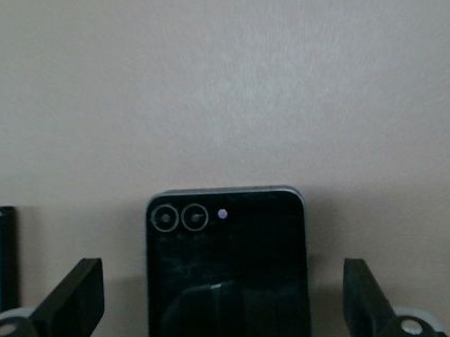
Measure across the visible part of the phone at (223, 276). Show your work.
True size ≈ 6.5 cm
Endpoints: (147, 278), (307, 274)
Size in pixels = √((307 − 147)² + (278 − 274)²) = 160 px
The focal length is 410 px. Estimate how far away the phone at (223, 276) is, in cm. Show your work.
Depth = focal length × true size ÷ size in pixels = 410 × 6.5 ÷ 160 = 16.7 cm
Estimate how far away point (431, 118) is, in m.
0.189
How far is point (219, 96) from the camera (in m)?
0.195
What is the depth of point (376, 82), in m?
0.192
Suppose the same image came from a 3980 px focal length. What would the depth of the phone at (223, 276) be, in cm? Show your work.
Depth = focal length × true size ÷ size in pixels = 3980 × 6.5 ÷ 160 = 161.7 cm
